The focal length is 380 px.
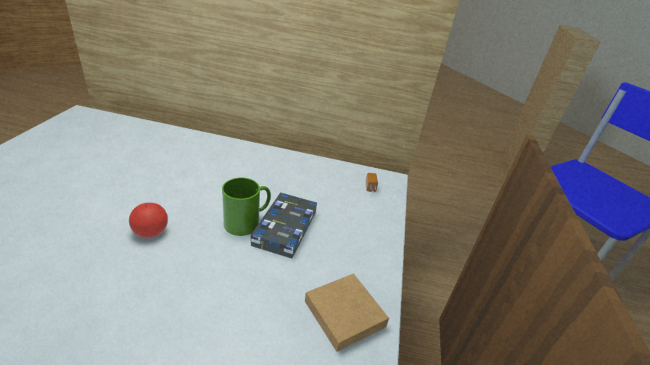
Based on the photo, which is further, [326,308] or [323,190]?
[323,190]

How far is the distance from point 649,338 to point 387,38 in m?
1.68

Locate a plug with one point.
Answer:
(371, 182)

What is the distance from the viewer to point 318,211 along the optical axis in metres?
1.01

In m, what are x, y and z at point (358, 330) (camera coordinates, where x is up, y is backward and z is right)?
(-0.270, -0.701, 0.060)

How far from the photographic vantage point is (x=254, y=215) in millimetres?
891

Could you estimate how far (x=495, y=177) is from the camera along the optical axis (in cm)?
252.9

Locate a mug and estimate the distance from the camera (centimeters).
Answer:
[242,209], 86.0 centimeters

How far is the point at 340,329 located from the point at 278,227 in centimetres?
28.5

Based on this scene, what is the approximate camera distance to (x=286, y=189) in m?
1.07

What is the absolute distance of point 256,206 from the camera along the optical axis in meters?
0.88

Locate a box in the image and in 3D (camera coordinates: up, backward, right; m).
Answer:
(345, 311), at (-0.246, -0.732, 0.039)

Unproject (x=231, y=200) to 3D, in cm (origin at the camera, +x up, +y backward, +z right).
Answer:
(-4.1, -84.8, -20.7)

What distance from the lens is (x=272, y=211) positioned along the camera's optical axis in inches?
36.88

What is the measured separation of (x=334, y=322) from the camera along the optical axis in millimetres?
709

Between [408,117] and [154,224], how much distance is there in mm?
779

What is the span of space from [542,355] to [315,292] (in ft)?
1.52

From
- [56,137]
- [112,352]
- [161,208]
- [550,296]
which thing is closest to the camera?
[112,352]

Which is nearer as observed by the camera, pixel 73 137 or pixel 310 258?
pixel 310 258

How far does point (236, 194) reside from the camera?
36.65 inches
